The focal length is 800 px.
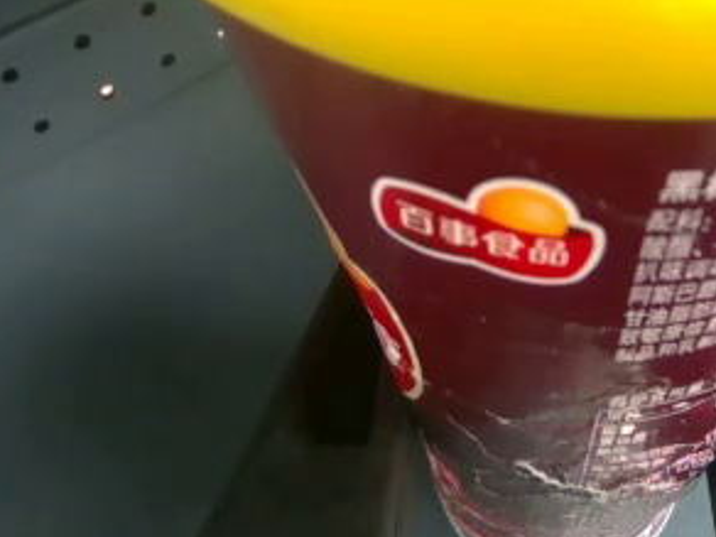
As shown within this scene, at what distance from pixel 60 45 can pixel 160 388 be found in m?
0.113

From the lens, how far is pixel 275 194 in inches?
11.52

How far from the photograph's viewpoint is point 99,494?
24.1cm

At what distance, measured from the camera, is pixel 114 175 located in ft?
0.969

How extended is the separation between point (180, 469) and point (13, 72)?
134mm

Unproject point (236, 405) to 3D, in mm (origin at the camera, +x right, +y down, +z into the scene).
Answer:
(-35, 42, 254)

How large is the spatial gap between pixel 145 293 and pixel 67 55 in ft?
0.264

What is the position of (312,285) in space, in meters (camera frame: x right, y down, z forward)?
(-0.014, 0.006, 0.274)

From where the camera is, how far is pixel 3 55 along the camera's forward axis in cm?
25.9

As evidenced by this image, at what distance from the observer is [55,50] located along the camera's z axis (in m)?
0.269

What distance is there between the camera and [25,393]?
25.7 cm

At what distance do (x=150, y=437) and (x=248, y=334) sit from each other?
4.2cm

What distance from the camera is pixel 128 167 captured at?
29.7 cm

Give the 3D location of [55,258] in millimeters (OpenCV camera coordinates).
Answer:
(-97, -3, 279)

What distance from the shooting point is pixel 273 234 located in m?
0.285

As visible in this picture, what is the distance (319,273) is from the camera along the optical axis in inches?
10.88
